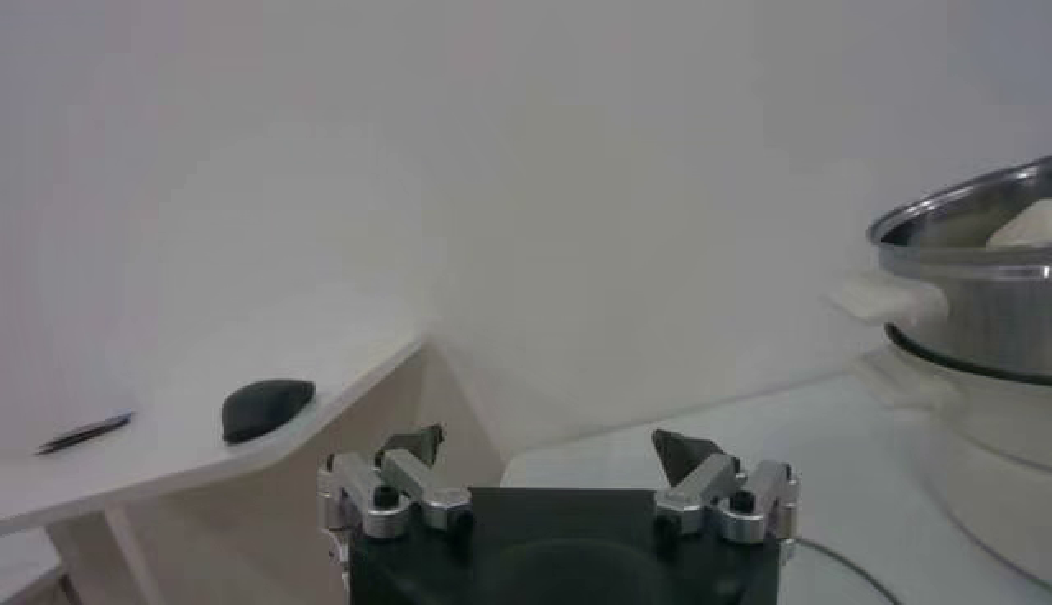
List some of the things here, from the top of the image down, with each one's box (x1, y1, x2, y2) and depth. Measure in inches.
1. white steamer pot: [855, 345, 1052, 584]; 12.7 in
2. black computer mouse: [222, 380, 316, 444]; 18.6 in
3. black pen: [36, 413, 135, 455]; 32.6 in

